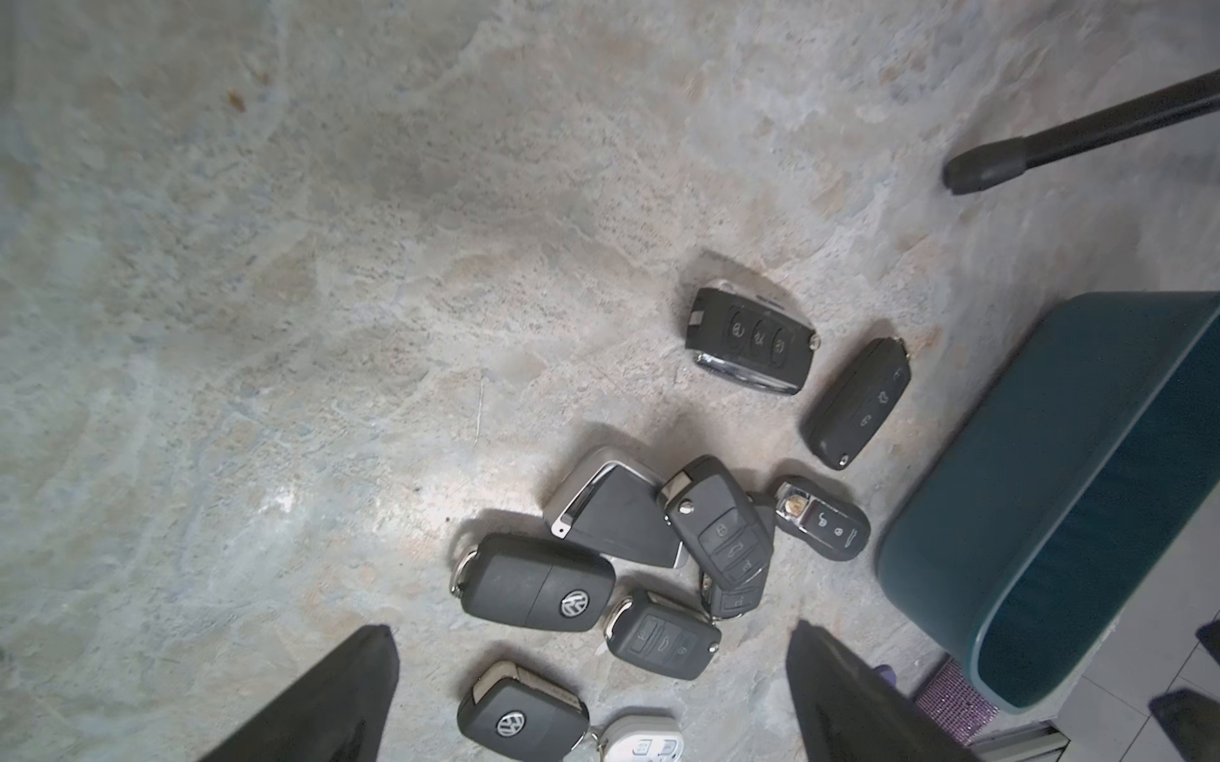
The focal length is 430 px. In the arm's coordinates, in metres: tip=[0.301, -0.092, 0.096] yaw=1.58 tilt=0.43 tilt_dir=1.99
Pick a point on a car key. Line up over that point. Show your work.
Car key: at (531, 583)
Going straight down, the gripper lands at: (512, 472)
Offset right in the image ~ 0.003 m
Offset up in the image ~ -0.038 m
Image right, in the arm's axes = (cos(yaw), sin(yaw)) = (cos(1.58), sin(1.58)) = (-0.009, 1.000)
Image up, in the arm's axes = (-sin(yaw), cos(yaw)) = (-1.000, -0.009)
Move = offset right * image right + offset up * image up = 0.003 * (-0.009, 1.000) + (-0.038) * (-1.000, -0.009) = (0.038, 0.003) m
New position = tip + move = (0.301, -0.092) + (0.038, 0.003) = (0.339, -0.089) m
Distance to move = sqrt(0.038**2 + 0.003**2) = 0.038 m
Lined up already (within 0.02 m)? 0.038 >= 0.02, so no
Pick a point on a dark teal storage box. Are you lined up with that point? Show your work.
Dark teal storage box: at (1061, 493)
Going straight down, the gripper lands at: (512, 472)
Offset right in the image ~ 0.258 m
Offset up in the image ~ -0.027 m
Image right, in the arm's axes = (cos(yaw), sin(yaw)) = (cos(1.58), sin(1.58)) = (-0.009, 1.000)
Image up, in the arm's axes = (-sin(yaw), cos(yaw)) = (-1.000, -0.009)
Move = offset right * image right + offset up * image up = 0.258 * (-0.009, 1.000) + (-0.027) * (-1.000, -0.009) = (0.025, 0.258) m
New position = tip + move = (0.301, -0.092) + (0.025, 0.258) = (0.326, 0.166) m
Distance to move = sqrt(0.025**2 + 0.258**2) = 0.259 m
Lined up (within 0.02 m)? 0.259 >= 0.02, so no
